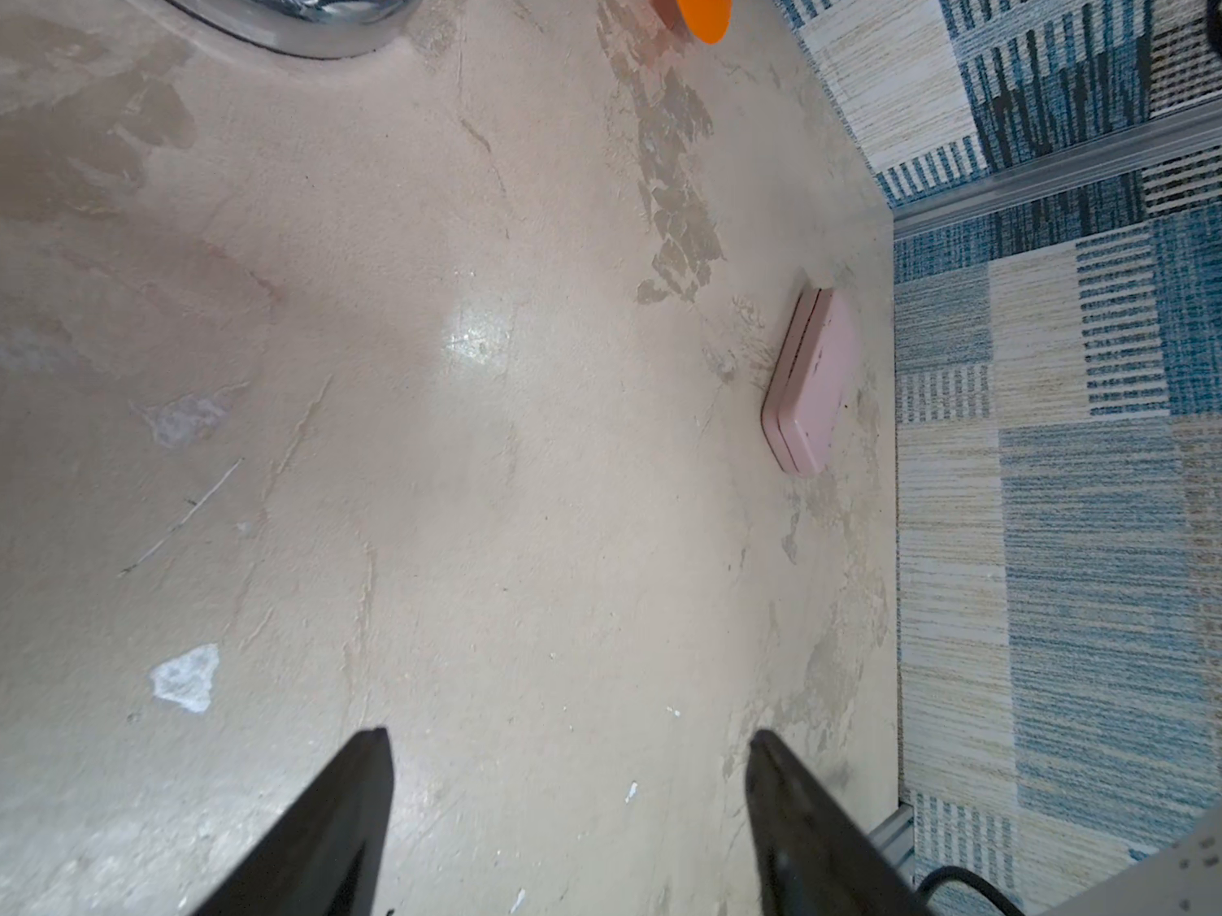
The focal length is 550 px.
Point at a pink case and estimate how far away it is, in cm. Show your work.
Pixel: (815, 367)
Opposite edges: (784, 470), (837, 292)
Span in pixels = sqrt((837 - 784)^2 + (470 - 292)^2) = 186 px
True span: about 16.0 cm
Distance = focal length * true span / span in pixels = 550 * 16.0 / 186 = 47.3 cm
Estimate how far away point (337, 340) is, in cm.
19.3
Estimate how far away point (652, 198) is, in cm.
33.9
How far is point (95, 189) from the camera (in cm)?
14.8
